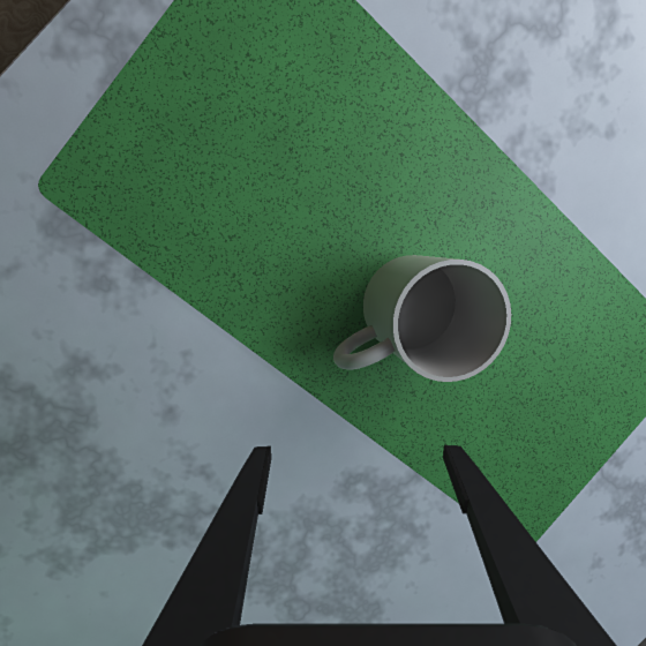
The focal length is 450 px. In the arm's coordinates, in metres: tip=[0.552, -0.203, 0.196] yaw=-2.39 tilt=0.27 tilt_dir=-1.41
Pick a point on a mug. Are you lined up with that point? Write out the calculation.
Mug: pixel (432, 318)
Spot straight below the gripper: (306, 345)
Gap right in the picture ≈ 0.097 m
Gap up in the picture ≈ 0.017 m
Picture right, in the arm's axes = (cos(yaw), sin(yaw)) = (cos(-2.39), sin(-2.39)) = (-0.731, -0.683)
Picture up, in the arm's axes = (-sin(yaw), cos(yaw)) = (0.683, -0.731)
Move = gap right · picture right + gap up · picture up = 0.097 · (-0.731, -0.683) + 0.017 · (0.683, -0.731) = (-0.059, -0.079) m
Target = tip + move = (0.552, -0.203) + (-0.059, -0.079) = (0.493, -0.282) m
Distance to move = √((-0.059)² + (-0.079)²) = 0.099 m
Lined up (within 0.02 m)? 0.099 ≥ 0.02, so no
